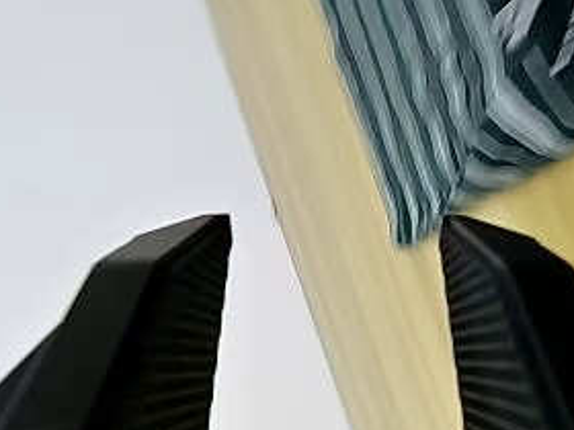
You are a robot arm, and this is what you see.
**please estimate depth for the spot at (392, 72)**
12 inches

**I want to know how far the spot at (201, 123) is from the camera.**
25 inches

**Depth reading at the spot at (466, 154)?**
10 inches

**From the camera, how far is the spot at (193, 332)?**
3 inches

